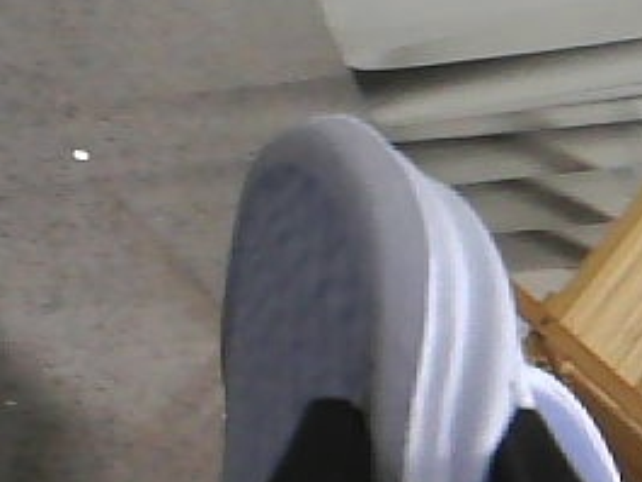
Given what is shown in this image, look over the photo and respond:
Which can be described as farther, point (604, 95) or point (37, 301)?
point (604, 95)

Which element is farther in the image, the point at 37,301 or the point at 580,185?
the point at 580,185

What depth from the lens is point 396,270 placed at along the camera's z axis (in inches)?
4.45

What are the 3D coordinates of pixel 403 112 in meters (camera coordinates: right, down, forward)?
(0.074, -0.116, 1.068)

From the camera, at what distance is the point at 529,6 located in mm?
887

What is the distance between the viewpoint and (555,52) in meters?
0.997

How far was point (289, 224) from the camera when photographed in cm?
14.3

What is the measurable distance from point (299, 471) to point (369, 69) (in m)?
0.908

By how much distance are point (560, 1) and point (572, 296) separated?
237 millimetres

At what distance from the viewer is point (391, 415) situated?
0.335 ft

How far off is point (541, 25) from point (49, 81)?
0.542 metres

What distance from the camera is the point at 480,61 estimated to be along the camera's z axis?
1.024 m

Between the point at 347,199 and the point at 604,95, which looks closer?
the point at 347,199

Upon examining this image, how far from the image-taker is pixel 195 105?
2.006ft

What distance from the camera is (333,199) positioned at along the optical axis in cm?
13.1

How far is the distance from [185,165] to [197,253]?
44mm

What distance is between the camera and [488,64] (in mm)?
1025

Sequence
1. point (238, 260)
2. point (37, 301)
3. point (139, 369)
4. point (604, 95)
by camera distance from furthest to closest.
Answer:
point (604, 95) > point (139, 369) > point (37, 301) > point (238, 260)

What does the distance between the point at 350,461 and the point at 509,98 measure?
0.964 m

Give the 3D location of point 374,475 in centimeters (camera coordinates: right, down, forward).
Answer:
(0.4, 1.9, 10.0)

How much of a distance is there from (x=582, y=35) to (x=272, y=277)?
2.747 feet

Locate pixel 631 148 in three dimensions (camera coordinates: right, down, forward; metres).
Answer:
(0.295, -0.087, 1.116)

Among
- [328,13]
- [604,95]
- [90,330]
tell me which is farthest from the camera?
[604,95]
